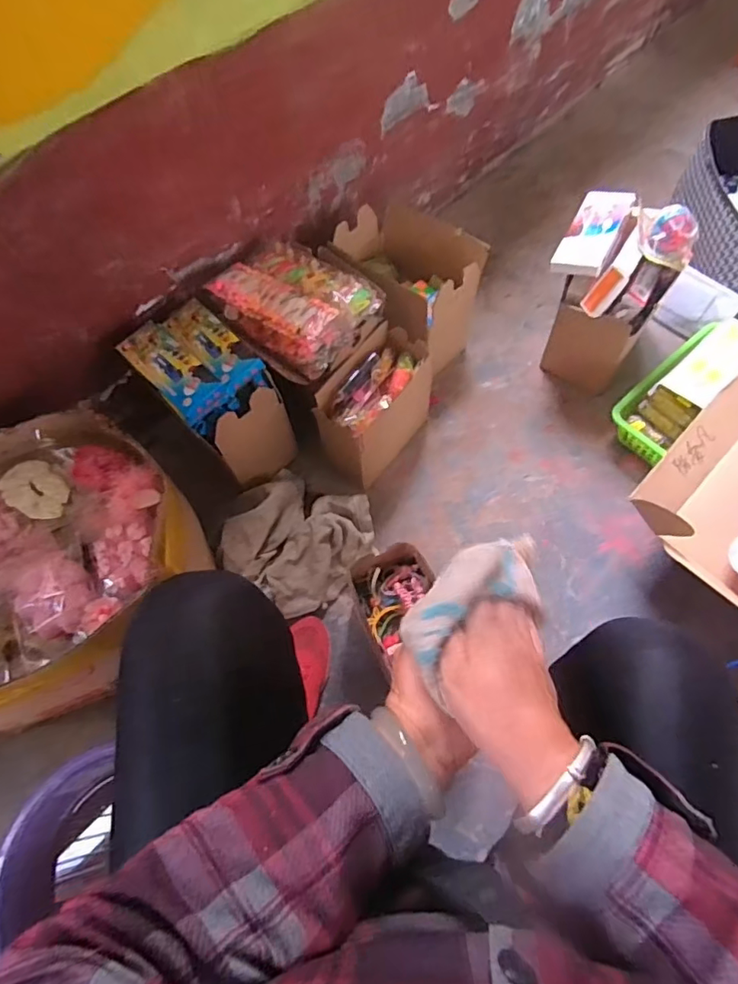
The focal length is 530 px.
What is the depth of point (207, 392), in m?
0.79
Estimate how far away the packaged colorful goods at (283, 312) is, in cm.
85.9
